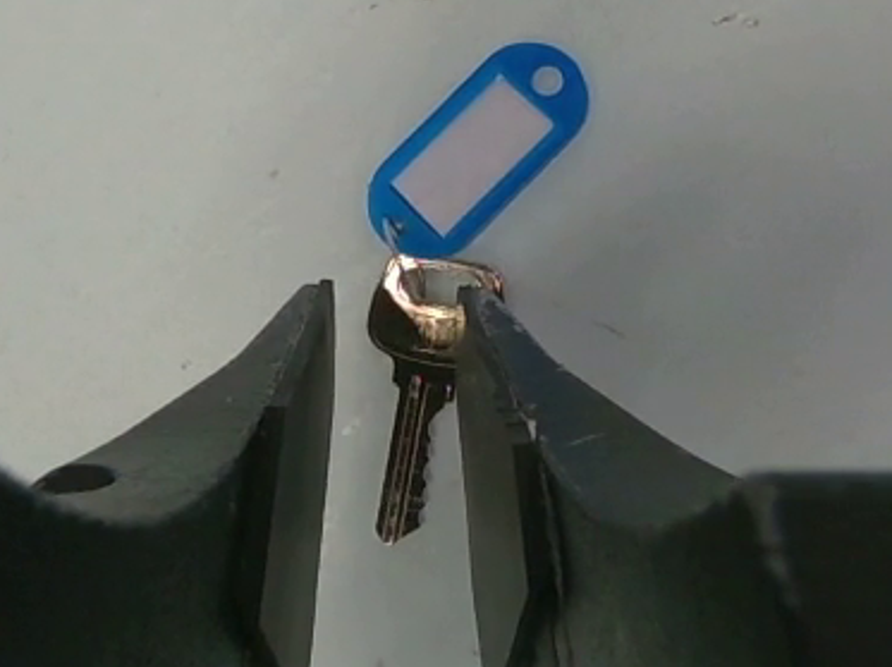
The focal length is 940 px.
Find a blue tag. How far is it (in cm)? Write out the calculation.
Position in the image: (434, 194)
Opposite edges: (387, 240), (570, 58)
Span in the image = sqrt((570 - 387)^2 + (240 - 58)^2) = 258 px
Real span ≈ 4.8 cm
Distance from the camera = focal length * real span / span in the image = 940 * 4.8 / 258 = 17.5 cm
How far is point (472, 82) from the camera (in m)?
0.178
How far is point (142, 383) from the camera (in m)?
0.182
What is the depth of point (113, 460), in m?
0.082
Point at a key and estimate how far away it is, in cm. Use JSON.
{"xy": [414, 309], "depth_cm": 17.2}
